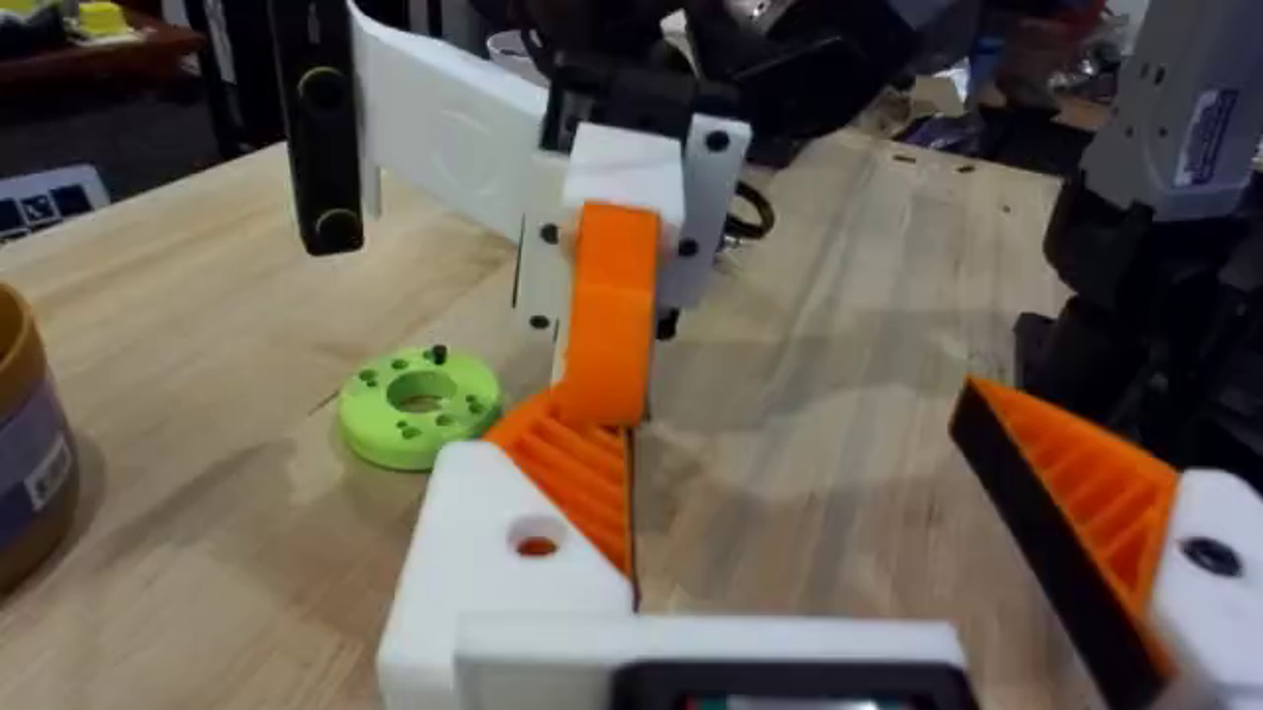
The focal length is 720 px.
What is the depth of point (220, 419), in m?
0.40
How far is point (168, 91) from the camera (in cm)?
316.6
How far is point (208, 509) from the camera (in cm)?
34.9
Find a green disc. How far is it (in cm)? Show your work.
Pixel: (419, 401)
Opposite edges: (352, 447), (478, 361)
Span in the image = √((478 − 352)² + (447 − 361)²) = 153 px
Physical span ≈ 8.7 cm
Distance from the camera = focal length × physical span / span in the image = 720 × 8.7 / 153 = 40.9 cm
